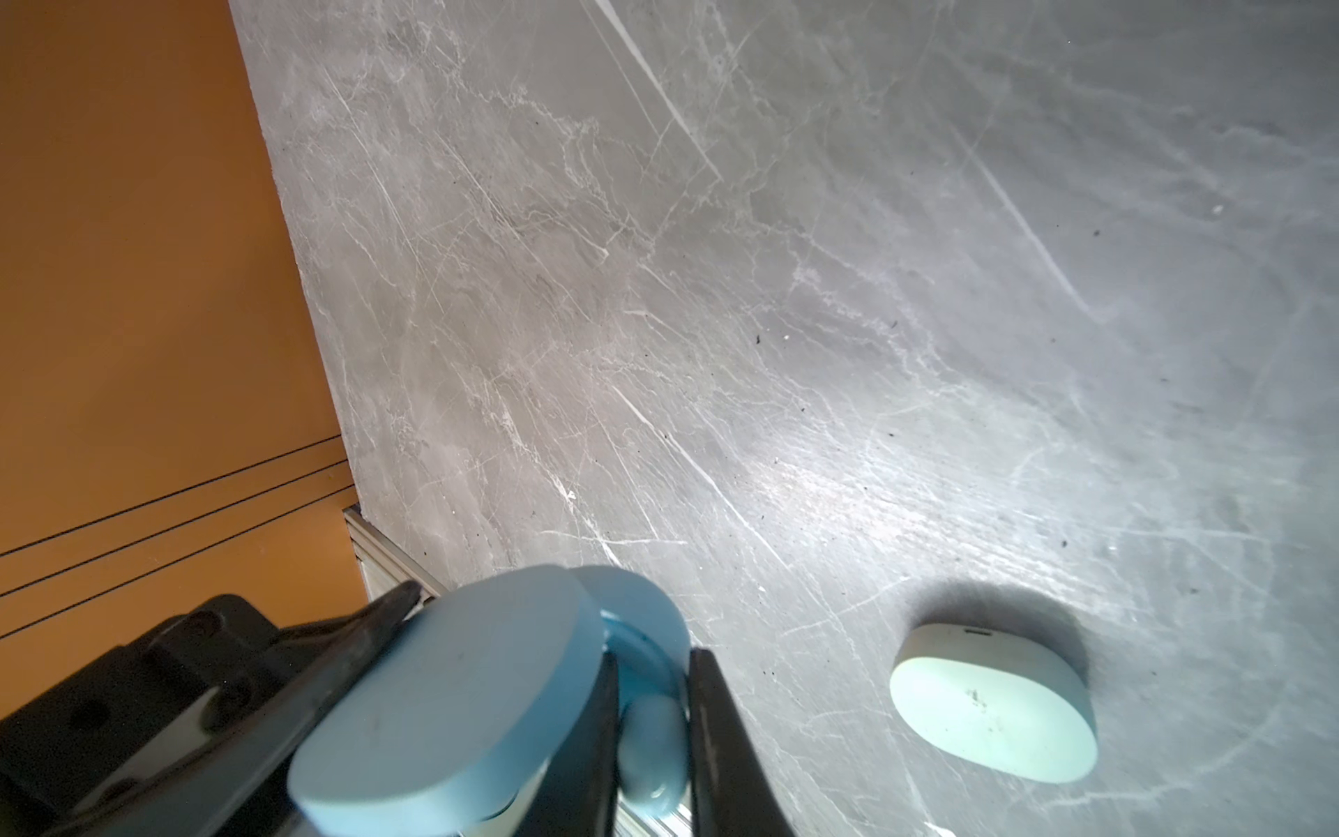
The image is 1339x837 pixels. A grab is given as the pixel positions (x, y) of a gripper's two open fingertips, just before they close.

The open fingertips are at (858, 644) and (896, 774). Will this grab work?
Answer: No

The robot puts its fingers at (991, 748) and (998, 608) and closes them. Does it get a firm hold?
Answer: Yes

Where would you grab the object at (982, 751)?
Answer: [[962, 565], [989, 775]]

